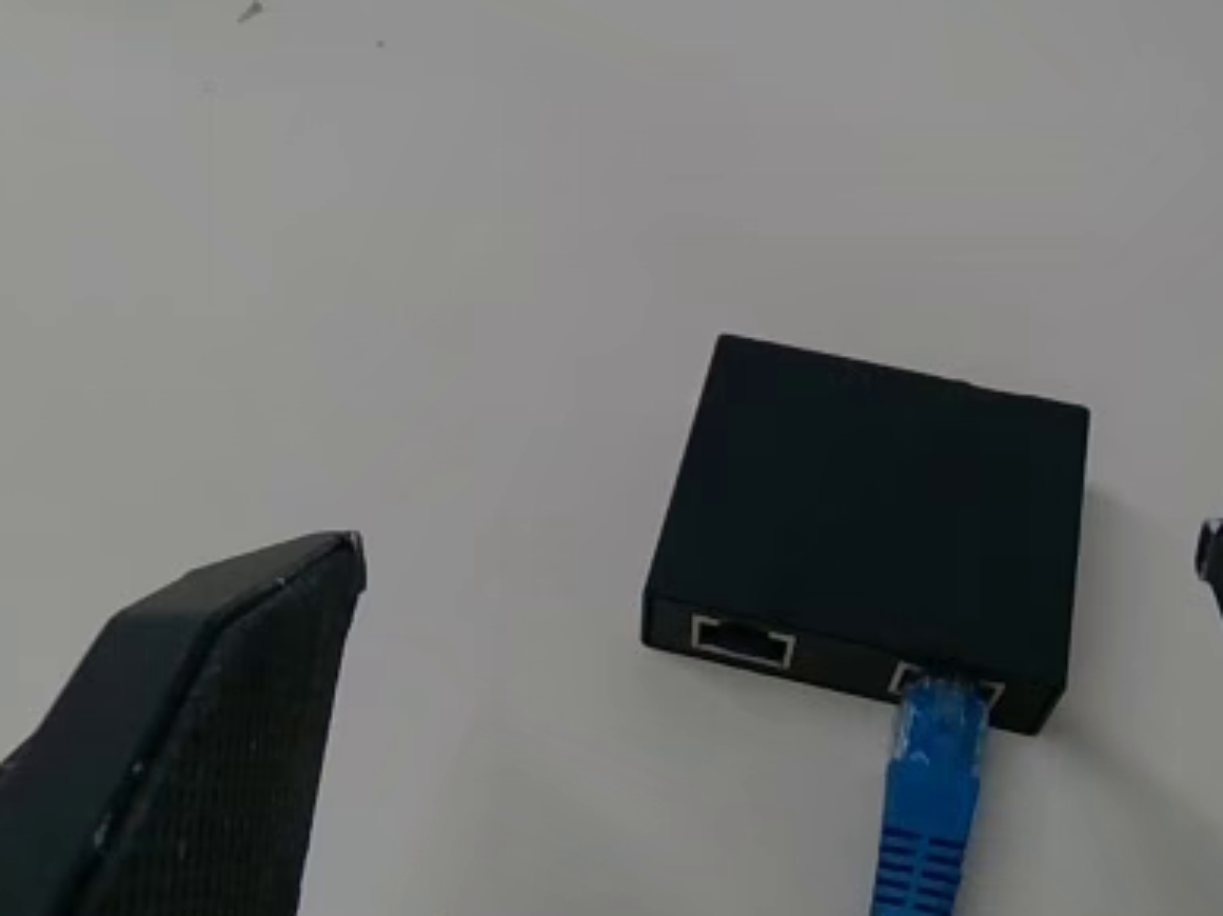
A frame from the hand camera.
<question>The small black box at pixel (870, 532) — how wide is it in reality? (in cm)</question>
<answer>5.2</answer>
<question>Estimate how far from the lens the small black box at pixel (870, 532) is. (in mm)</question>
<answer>162</answer>
